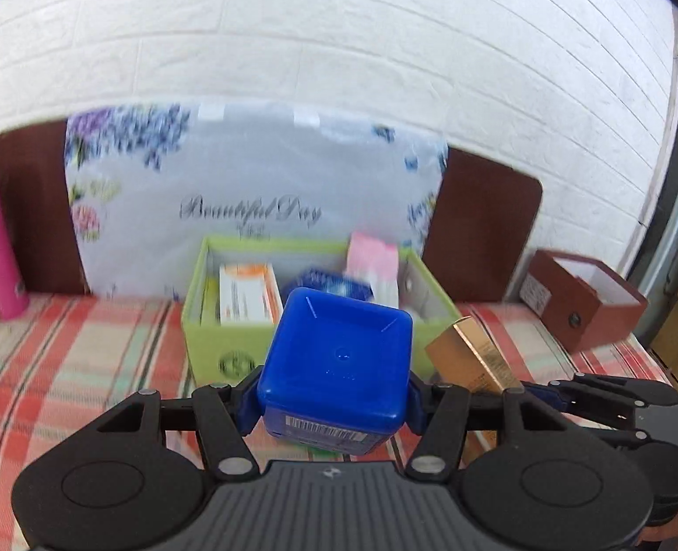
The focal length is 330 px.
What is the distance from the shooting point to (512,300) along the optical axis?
58.4 cm

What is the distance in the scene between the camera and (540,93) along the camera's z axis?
0.386 meters

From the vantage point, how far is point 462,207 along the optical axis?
1.451ft

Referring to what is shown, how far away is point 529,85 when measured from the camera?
1.238 feet

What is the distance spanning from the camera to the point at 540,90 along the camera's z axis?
1.255 ft

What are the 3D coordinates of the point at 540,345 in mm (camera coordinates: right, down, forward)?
(332, 111, 455)

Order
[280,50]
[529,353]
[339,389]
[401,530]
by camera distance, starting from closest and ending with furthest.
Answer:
[401,530]
[339,389]
[280,50]
[529,353]

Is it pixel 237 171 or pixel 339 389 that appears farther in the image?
pixel 237 171

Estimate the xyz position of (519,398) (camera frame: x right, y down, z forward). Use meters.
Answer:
(0.057, 0.038, 0.086)

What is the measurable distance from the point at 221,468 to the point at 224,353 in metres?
0.238

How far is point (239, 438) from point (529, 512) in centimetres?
6.6

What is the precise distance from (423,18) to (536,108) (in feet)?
0.758

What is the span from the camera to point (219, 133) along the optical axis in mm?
320

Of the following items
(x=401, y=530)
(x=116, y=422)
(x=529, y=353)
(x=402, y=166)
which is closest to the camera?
(x=401, y=530)

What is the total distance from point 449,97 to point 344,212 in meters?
0.216

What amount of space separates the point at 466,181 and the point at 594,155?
0.346 m

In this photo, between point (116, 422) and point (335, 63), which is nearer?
point (116, 422)

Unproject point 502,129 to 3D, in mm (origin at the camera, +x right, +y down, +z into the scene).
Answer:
(244, -221, 411)

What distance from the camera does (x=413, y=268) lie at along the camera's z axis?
0.436 m

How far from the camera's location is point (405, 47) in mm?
328

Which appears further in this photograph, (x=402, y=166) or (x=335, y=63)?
(x=402, y=166)

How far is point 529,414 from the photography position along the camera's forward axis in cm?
8.0

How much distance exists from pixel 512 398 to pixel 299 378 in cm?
7.3
